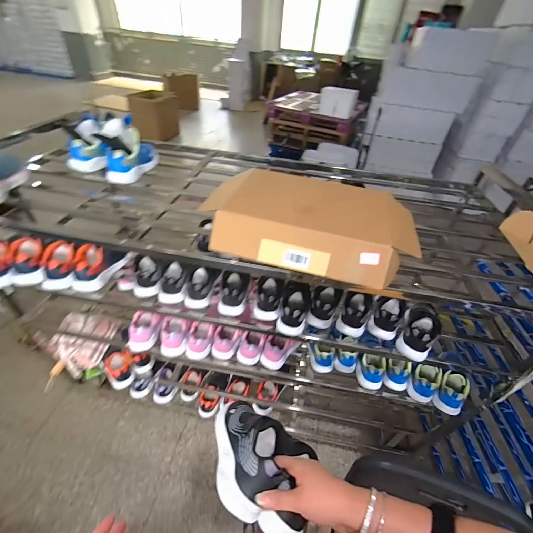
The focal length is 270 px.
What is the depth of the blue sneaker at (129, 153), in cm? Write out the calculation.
Edge pixels: (102, 125), (141, 177)
True size across the line of sight ≈ 19.4 cm
Size in pixels = √((141 − 102)² + (177 − 125)²) = 65 px
Depth = focal length × true size ÷ size in pixels = 270 × 19.4 ÷ 65 = 80.6 cm
